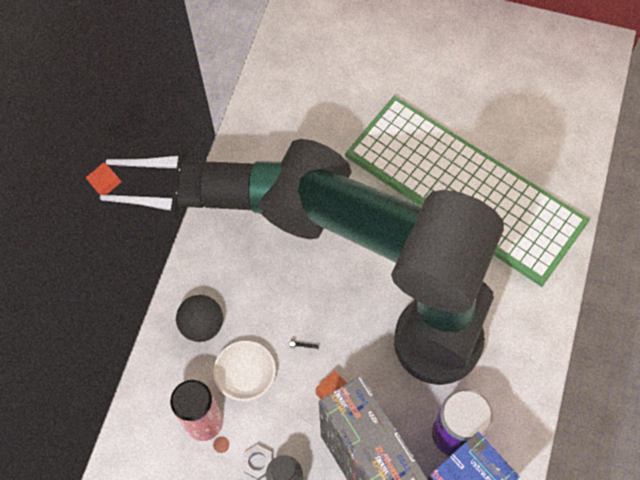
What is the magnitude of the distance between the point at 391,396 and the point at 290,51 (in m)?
0.591

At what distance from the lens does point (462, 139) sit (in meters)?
1.454

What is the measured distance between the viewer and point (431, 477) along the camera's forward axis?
1.075 m

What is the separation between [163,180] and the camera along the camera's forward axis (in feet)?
6.756

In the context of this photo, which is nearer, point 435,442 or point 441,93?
point 435,442

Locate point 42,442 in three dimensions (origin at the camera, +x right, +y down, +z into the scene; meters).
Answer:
(-0.518, 0.378, 1.759)

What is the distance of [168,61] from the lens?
6.188 ft

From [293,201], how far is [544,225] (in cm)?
39.7

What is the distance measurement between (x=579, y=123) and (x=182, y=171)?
0.626 m

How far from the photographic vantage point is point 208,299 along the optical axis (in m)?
1.312

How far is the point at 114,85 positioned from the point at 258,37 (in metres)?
0.281

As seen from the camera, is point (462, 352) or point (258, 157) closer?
point (462, 352)

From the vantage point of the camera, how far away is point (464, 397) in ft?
3.889

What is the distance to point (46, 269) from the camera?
1.566m

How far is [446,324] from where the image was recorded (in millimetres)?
1158

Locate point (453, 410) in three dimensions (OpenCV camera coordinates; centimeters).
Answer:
(16.7, 21.3, 117.9)

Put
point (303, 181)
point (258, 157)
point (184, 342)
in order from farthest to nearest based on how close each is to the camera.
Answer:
point (258, 157), point (184, 342), point (303, 181)
